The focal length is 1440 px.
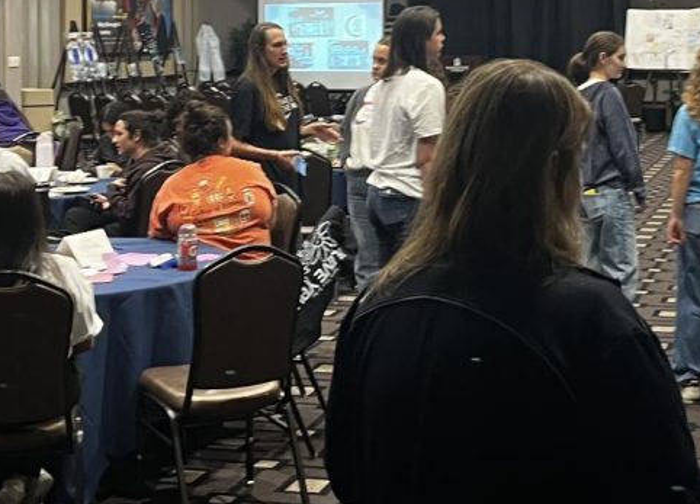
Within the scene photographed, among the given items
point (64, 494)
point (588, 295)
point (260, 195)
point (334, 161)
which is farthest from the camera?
point (334, 161)

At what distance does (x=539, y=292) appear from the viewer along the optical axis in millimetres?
1625

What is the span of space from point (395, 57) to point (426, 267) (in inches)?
179

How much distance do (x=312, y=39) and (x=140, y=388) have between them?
596 inches

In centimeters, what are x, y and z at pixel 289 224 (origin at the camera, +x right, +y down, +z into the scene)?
(-23, -11, 585)

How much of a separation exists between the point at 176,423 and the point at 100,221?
3.08m

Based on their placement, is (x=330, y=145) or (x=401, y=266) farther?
(x=330, y=145)

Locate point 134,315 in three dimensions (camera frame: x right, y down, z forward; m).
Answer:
(-0.70, 0.21, 4.91)

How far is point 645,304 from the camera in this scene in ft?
26.6

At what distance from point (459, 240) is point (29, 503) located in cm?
332

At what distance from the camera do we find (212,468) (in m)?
5.34

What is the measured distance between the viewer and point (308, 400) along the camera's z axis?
622cm

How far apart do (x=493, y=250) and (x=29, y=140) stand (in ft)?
30.2

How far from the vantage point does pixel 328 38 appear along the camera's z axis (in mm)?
19634

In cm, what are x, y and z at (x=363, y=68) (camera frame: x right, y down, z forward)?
(19, -245, 1936)

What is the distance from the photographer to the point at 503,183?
1.66 metres

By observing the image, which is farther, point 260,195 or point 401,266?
point 260,195

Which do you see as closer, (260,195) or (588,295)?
(588,295)

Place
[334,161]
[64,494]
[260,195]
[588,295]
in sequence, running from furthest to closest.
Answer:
[334,161] > [260,195] > [64,494] > [588,295]

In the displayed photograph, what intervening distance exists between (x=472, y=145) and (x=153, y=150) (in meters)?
5.53

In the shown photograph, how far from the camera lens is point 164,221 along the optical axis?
18.8 feet

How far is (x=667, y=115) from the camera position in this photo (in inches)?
810

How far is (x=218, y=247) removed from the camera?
5.52 m
